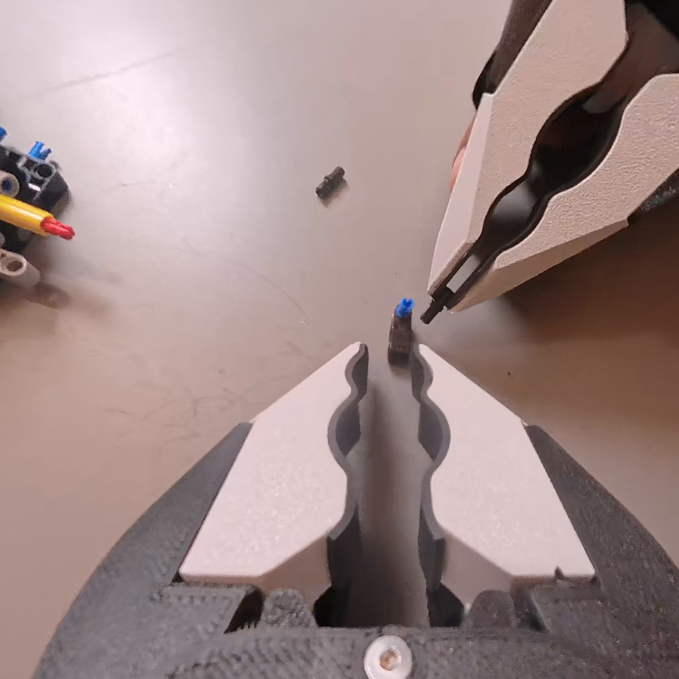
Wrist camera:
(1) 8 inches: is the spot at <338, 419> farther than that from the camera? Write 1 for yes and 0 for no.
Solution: 0
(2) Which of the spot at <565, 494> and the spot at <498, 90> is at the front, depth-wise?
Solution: the spot at <565, 494>
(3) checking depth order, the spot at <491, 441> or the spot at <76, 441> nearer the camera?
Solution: the spot at <491, 441>
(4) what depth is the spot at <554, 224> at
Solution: 5.1 inches
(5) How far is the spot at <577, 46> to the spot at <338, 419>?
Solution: 5.1 inches
